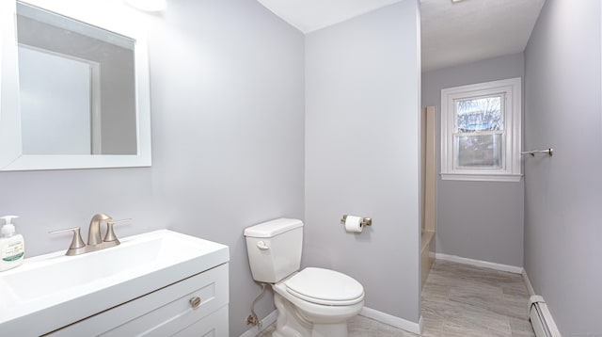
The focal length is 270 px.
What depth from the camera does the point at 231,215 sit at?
170 centimetres

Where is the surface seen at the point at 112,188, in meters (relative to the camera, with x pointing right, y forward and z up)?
(-0.83, 1.17, -0.09)

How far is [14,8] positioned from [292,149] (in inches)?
64.6

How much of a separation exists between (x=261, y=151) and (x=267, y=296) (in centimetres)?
108

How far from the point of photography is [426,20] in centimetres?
218

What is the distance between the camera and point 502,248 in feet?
9.60

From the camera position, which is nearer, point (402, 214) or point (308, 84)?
point (402, 214)

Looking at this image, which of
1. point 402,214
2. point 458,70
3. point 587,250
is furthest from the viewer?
point 458,70

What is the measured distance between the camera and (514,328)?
193cm

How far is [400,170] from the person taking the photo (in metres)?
1.91

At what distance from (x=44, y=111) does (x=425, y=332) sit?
247 centimetres

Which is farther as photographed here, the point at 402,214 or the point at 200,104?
the point at 402,214

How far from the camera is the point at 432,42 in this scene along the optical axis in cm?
257

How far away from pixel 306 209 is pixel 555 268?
1.72m

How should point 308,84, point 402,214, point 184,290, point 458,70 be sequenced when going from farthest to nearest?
1. point 458,70
2. point 308,84
3. point 402,214
4. point 184,290

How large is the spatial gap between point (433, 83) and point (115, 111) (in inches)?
133

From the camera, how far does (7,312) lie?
0.60 metres

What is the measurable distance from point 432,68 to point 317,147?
2031 millimetres

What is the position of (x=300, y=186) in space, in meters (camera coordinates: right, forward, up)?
(0.00, 2.32, -0.16)

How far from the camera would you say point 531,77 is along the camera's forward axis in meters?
2.40

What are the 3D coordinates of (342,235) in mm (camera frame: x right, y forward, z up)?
(343, 2178, -551)

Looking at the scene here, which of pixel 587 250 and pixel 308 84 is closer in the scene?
pixel 587 250

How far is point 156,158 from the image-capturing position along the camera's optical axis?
132 cm
